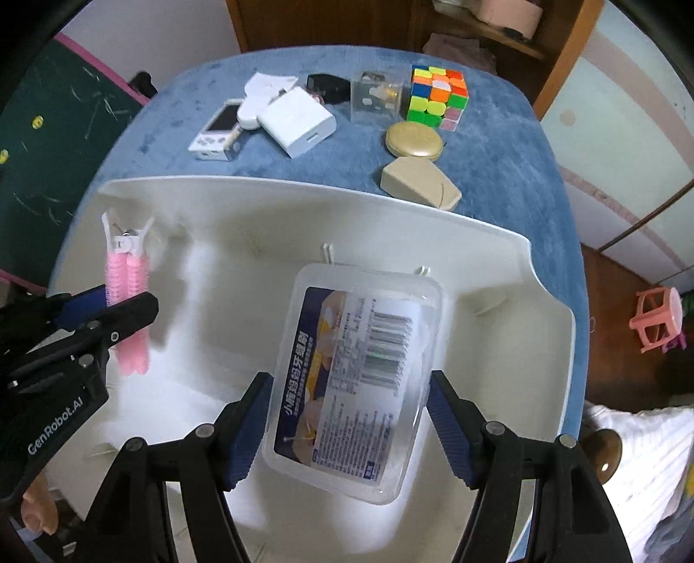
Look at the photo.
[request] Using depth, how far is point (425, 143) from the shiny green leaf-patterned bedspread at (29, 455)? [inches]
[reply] Shiny green leaf-patterned bedspread not visible.
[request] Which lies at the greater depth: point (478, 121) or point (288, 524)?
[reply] Point (478, 121).
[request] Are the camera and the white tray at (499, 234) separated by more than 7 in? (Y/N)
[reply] N.
